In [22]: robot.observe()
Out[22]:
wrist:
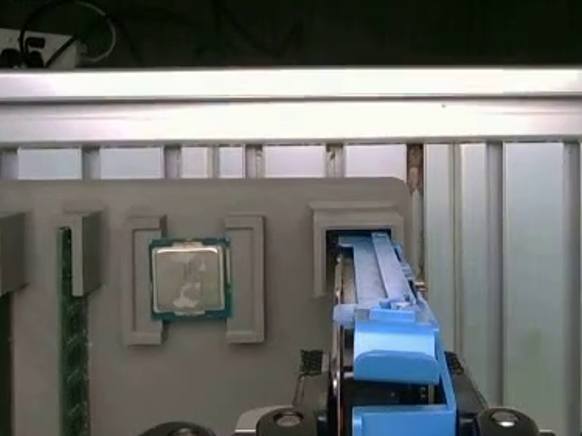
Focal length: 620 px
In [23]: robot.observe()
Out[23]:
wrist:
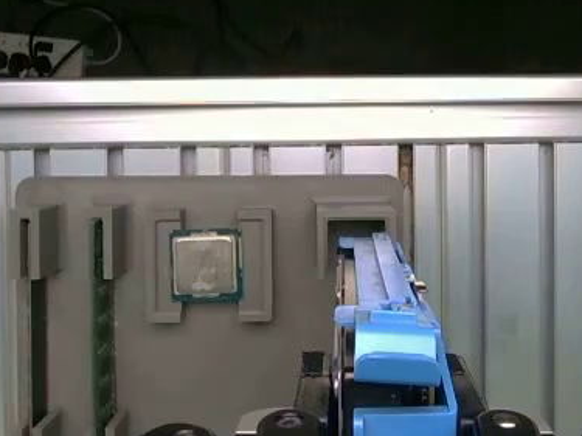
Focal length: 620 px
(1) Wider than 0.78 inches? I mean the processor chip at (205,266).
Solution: yes
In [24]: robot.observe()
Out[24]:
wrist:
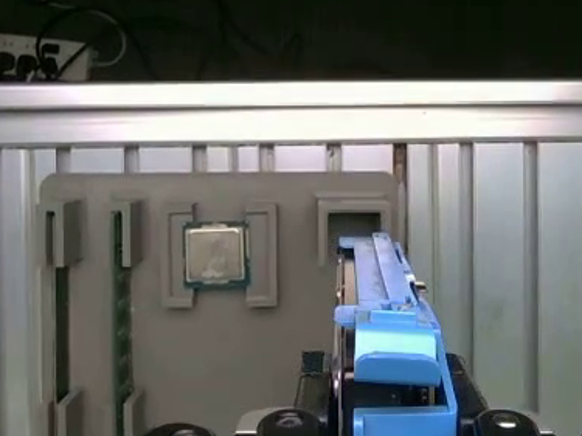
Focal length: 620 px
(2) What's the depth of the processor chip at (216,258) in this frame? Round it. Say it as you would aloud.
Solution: fourteen inches
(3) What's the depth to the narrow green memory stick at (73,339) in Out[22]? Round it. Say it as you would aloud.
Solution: eleven inches
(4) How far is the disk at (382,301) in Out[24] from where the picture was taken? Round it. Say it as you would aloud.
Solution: seven inches
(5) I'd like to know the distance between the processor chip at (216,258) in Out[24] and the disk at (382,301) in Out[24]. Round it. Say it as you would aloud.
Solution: eight inches
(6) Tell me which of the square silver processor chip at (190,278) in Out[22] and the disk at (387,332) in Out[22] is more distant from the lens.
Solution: the square silver processor chip
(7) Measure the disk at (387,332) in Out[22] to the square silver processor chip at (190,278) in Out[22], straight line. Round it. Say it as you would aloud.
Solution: seven inches
